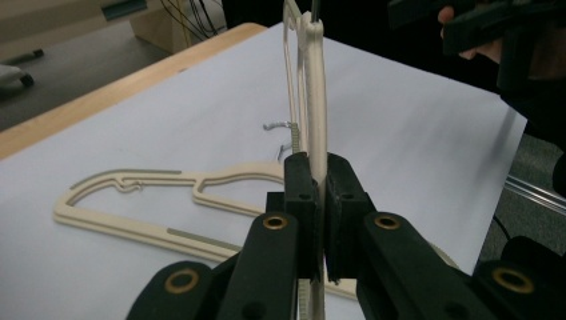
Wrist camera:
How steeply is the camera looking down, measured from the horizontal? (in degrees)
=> 47
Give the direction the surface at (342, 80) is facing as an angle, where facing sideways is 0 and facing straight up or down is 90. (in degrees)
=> 90
